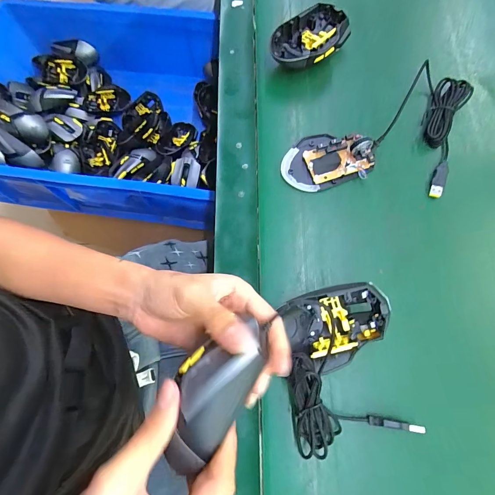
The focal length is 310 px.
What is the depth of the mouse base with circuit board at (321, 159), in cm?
38.0
